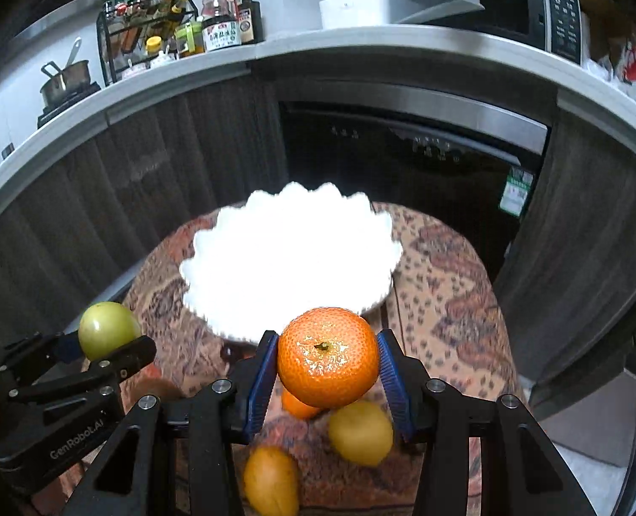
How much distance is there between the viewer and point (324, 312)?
11.1 centimetres

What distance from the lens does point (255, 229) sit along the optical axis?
415 millimetres

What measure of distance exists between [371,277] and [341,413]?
17.8cm

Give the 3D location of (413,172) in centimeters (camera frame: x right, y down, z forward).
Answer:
(18.7, -17.0, 47.2)

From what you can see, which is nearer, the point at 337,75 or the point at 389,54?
the point at 389,54

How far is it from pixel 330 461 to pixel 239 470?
0.093 metres

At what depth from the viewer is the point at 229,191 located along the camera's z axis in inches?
25.56

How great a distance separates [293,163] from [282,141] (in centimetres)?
7.1

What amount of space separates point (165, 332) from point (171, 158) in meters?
0.381

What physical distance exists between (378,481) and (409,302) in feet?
0.724

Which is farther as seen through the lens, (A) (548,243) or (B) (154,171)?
(B) (154,171)

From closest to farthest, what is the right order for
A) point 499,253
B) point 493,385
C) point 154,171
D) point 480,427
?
point 480,427 < point 493,385 < point 499,253 < point 154,171

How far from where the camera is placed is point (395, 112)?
418mm

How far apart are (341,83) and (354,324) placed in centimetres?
51.0

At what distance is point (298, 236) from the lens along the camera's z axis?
417 mm

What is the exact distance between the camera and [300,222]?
1.389 ft

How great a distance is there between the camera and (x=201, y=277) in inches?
12.97

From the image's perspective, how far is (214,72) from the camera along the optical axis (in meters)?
0.449

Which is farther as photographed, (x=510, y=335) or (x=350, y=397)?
(x=510, y=335)

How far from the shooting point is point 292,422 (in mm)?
226

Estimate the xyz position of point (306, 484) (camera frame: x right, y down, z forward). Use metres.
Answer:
(-0.013, 0.210, 0.175)

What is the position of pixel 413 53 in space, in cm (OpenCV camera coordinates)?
(15.5, -34.4, 31.4)

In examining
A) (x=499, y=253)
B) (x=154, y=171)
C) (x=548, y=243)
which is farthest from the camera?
(x=154, y=171)
